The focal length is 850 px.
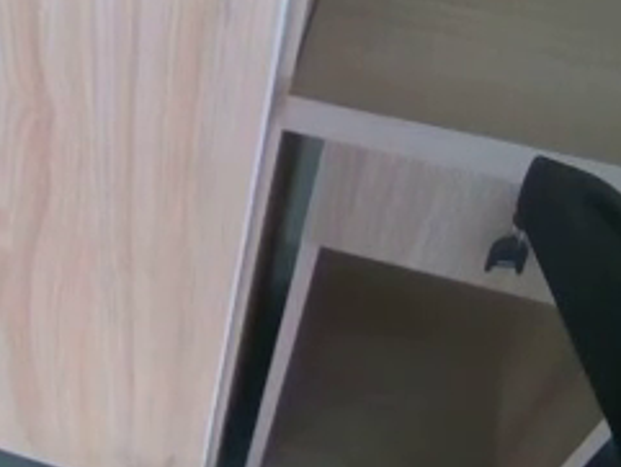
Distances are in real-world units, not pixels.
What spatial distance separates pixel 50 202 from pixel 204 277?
14.4 cm

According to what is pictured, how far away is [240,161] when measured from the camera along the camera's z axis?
0.62 m

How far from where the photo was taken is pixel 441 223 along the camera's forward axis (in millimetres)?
642

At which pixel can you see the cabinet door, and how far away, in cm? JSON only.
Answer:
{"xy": [14, 135], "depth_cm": 64.0}

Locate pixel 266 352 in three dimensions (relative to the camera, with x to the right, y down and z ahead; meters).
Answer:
(-0.051, 0.137, 0.993)

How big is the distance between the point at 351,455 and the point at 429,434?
0.10 m

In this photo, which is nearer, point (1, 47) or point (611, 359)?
point (611, 359)

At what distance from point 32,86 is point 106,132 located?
0.211 ft

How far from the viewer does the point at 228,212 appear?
0.66 metres

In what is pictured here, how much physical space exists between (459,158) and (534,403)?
491 mm

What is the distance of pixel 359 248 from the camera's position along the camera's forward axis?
0.68 meters

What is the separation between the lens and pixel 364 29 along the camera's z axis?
0.63 m

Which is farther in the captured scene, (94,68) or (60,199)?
(60,199)

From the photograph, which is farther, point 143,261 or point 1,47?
point 143,261

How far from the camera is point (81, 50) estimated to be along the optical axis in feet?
1.87

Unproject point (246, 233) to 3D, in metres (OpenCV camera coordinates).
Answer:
(-0.050, 0.002, 0.673)

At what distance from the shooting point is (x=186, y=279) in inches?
28.77

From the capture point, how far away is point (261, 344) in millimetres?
973
